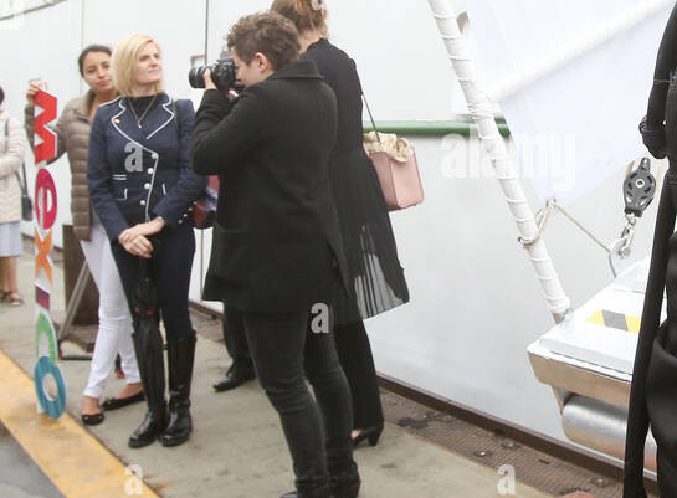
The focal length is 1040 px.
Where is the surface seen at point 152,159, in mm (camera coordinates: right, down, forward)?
(-857, -423, 5082)

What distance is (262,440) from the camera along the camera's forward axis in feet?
17.0

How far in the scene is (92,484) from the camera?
187 inches

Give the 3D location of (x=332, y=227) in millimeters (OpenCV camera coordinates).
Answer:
(-17, -80, 3959)

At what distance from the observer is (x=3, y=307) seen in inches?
349

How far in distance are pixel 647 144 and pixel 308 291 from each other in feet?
8.34

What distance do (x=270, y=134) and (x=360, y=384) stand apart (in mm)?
1554

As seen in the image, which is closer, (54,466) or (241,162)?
(241,162)

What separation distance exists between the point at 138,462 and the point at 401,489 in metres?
1.31

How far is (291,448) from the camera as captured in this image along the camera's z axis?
390 centimetres

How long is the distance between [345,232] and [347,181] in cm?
22

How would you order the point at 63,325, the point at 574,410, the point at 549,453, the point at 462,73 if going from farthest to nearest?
1. the point at 63,325
2. the point at 549,453
3. the point at 462,73
4. the point at 574,410

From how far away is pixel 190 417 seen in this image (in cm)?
534

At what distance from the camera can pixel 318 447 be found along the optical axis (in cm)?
395

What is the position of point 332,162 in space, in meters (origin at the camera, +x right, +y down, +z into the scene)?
(-0.02, -0.37, 4.47)

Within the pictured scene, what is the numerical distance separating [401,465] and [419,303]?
105cm

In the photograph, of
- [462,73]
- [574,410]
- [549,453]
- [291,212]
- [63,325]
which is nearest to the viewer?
[574,410]

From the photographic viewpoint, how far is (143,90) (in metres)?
5.09

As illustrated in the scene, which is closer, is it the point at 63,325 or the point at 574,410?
the point at 574,410

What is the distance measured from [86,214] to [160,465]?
5.12 ft

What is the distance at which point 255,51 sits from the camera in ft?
12.8

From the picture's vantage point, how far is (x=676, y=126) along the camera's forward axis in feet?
3.78

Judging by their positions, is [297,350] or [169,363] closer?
[297,350]
